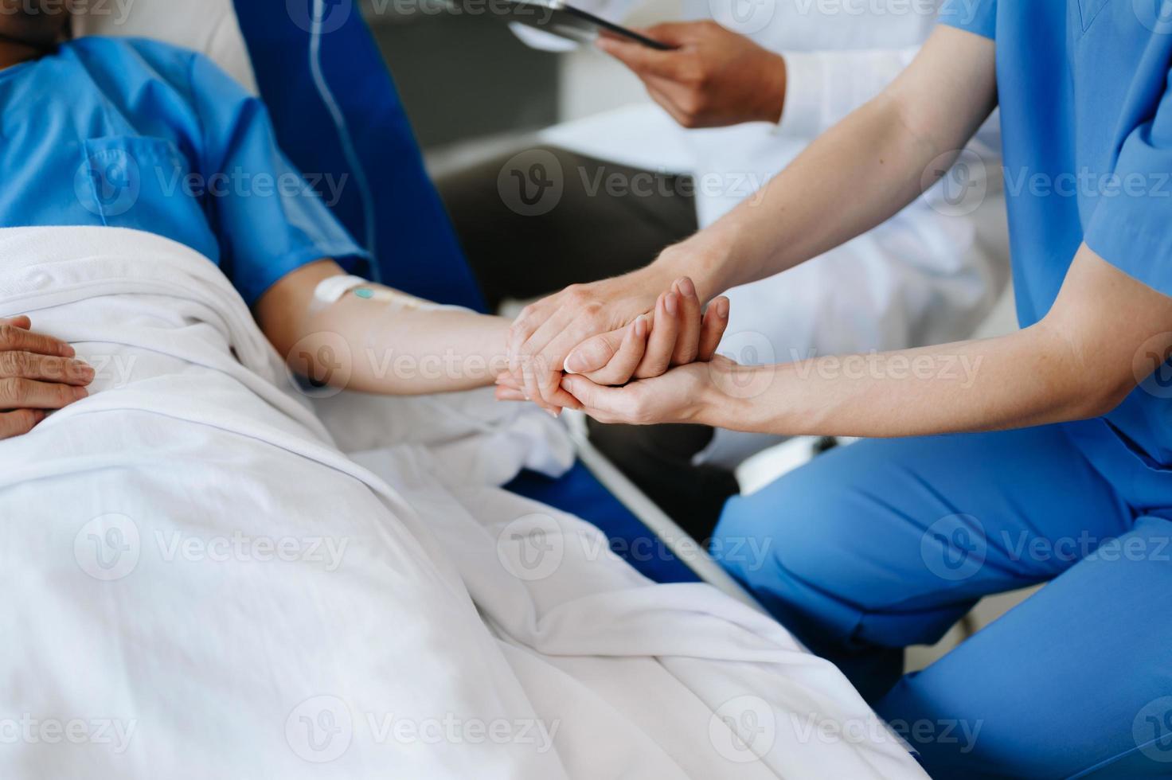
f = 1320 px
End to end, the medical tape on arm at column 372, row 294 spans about 0.105 m.
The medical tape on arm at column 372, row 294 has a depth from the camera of 0.880 m.
